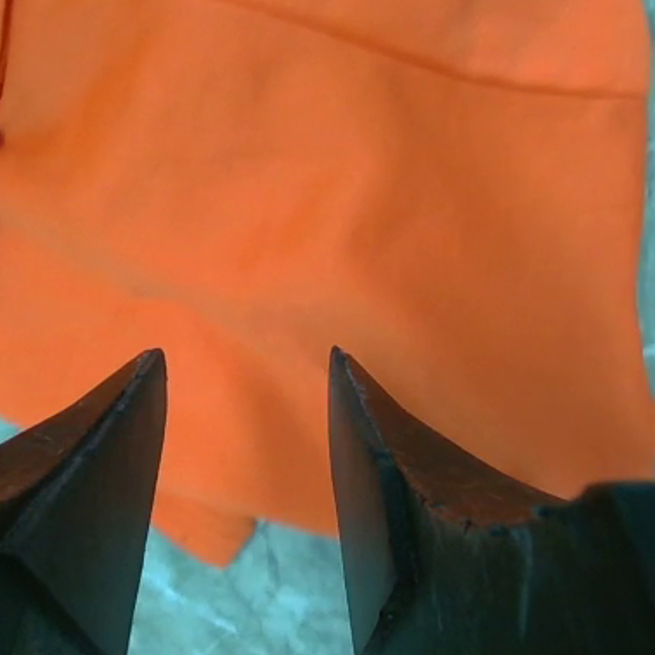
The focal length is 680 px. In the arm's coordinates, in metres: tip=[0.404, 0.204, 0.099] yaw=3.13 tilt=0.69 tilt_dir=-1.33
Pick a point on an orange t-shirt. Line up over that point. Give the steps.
Orange t-shirt: pixel (9, 156)
Where the gripper would land: (279, 319)
Error right in the image ≈ -0.088 m
Error up in the image ≈ 0.043 m
Image right, in the arm's axes = (cos(yaw), sin(yaw)) = (cos(3.13), sin(3.13)) = (-1.000, 0.012)
Image up, in the arm's axes = (-sin(yaw), cos(yaw)) = (-0.012, -1.000)
Move = error right * image right + error up * image up = -0.088 * (-1.000, 0.012) + 0.043 * (-0.012, -1.000) = (0.087, -0.044) m
New position = tip + move = (0.404, 0.204) + (0.087, -0.044) = (0.491, 0.160) m
Length of the move = sqrt(0.087^2 + (-0.044)^2) = 0.097 m
Already lined up (within 0.02 m)? 0.097 >= 0.02, so no
